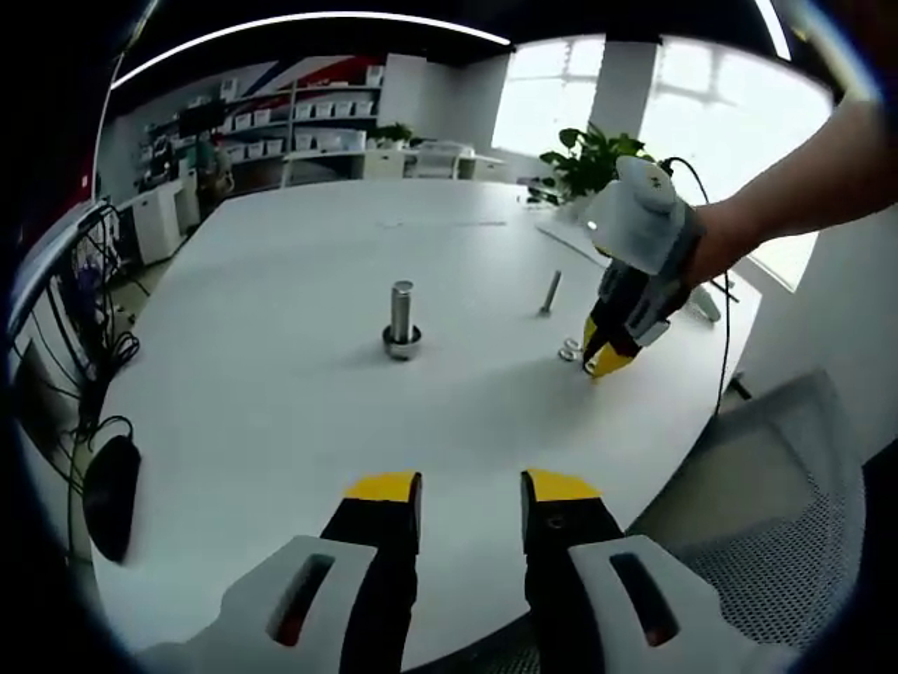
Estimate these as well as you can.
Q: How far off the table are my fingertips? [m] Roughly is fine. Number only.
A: 0.07
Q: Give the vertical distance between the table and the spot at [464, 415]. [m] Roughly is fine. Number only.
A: 0.00
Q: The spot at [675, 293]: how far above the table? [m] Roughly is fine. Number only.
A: 0.13
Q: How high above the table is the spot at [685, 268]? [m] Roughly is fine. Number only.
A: 0.15
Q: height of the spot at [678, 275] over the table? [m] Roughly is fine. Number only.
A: 0.14
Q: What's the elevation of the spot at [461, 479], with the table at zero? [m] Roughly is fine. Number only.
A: 0.00
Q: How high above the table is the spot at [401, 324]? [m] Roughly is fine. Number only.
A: 0.04
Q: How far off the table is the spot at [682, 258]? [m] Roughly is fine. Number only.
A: 0.15
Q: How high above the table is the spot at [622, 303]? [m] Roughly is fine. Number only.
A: 0.08
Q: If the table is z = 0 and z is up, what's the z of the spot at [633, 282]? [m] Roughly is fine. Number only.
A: 0.10
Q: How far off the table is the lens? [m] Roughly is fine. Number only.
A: 0.19
